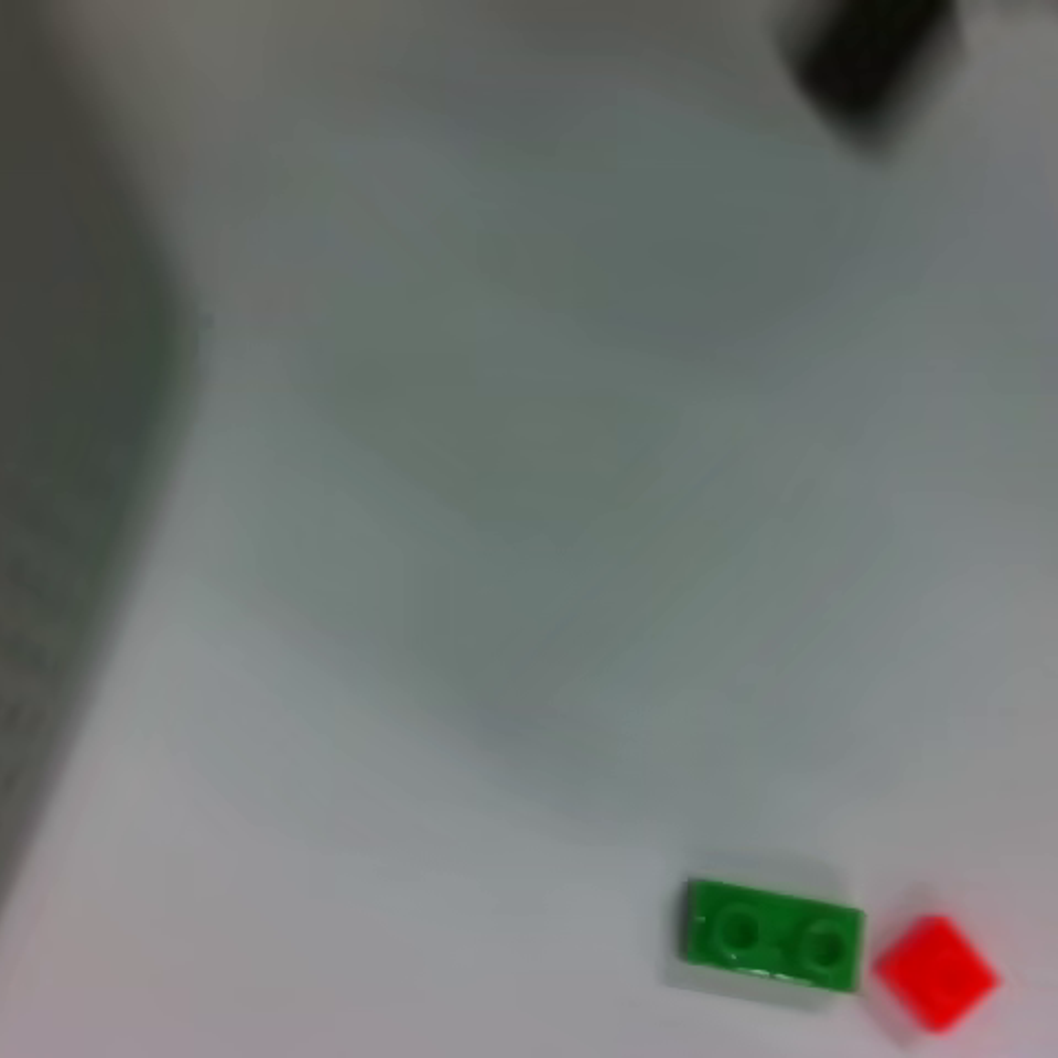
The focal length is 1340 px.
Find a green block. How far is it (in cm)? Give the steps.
Location: (743, 931)
Edge pixels: (686, 919), (857, 952)
Apparent size = sqrt((857 - 686)^2 + (952 - 919)^2) = 174 px
Actual size: about 3.1 cm
Depth = focal length * actual size / apparent size = 1340 * 3.1 / 174 = 23.9 cm
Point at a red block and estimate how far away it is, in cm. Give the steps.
Location: (933, 970)
Edge pixels: (904, 1001), (968, 944)
Apparent size = sqrt((968 - 904)^2 + (1001 - 944)^2) = 86 px
Actual size: about 1.6 cm
Depth = focal length * actual size / apparent size = 1340 * 1.6 / 86 = 24.9 cm
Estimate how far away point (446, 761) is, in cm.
26.3
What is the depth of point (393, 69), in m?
0.287
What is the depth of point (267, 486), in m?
0.272
